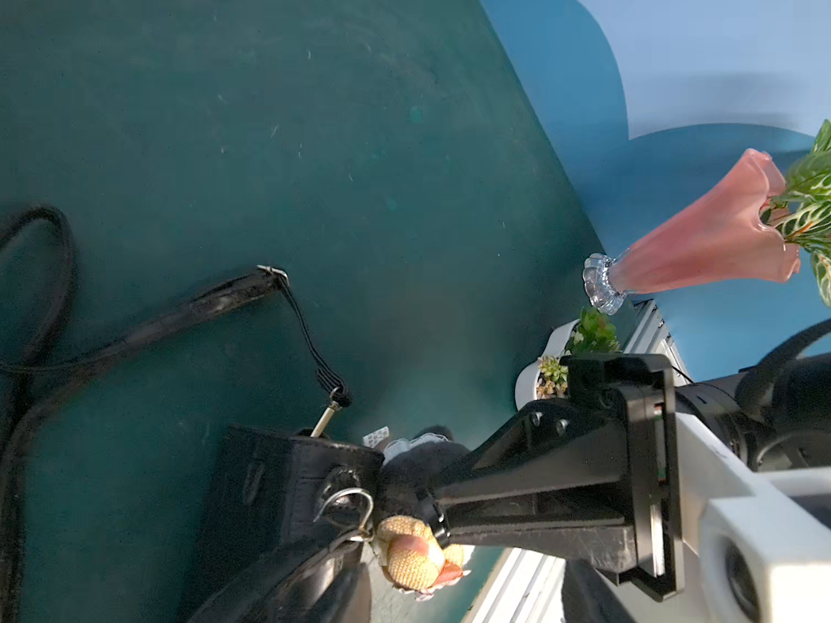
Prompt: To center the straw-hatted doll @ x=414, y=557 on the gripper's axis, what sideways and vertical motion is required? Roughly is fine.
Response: 23 mm left and 51 mm down

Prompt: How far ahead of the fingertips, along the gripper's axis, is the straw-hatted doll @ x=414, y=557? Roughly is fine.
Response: 35 mm

